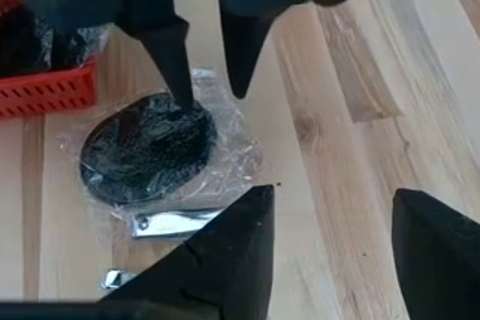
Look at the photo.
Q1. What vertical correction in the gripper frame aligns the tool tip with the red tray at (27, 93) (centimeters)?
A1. 3.9 centimeters down

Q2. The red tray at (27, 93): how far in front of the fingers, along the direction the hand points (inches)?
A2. about 8.1 inches

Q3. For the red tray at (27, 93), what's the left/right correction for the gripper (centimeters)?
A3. 18.3 centimeters left

